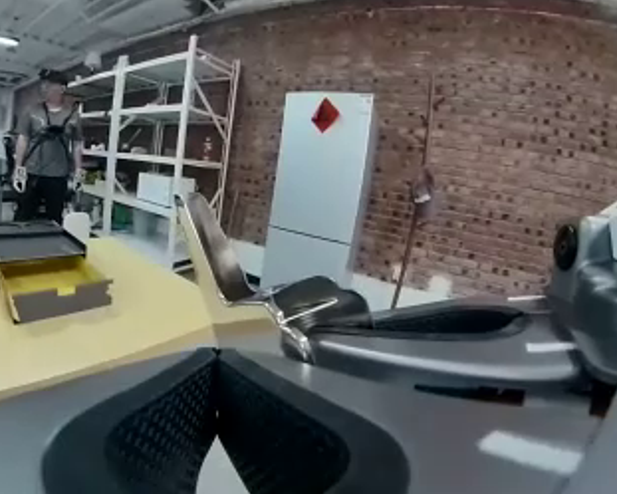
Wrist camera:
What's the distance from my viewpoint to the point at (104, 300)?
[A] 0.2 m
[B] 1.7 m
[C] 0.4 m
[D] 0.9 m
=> [D] 0.9 m
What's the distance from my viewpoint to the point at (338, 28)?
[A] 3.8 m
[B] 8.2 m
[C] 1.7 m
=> [A] 3.8 m
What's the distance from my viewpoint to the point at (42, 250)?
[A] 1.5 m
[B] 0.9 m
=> [B] 0.9 m
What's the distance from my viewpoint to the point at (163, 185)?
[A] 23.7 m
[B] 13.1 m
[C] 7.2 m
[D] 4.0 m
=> [D] 4.0 m
